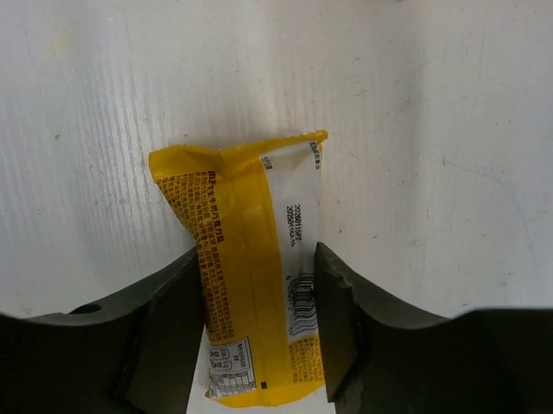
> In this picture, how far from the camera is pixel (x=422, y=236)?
It's about 16.3 centimetres away.
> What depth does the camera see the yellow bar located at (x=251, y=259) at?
12.5 centimetres.
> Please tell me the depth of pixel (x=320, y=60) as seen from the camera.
Somewhere near 13.7 centimetres.
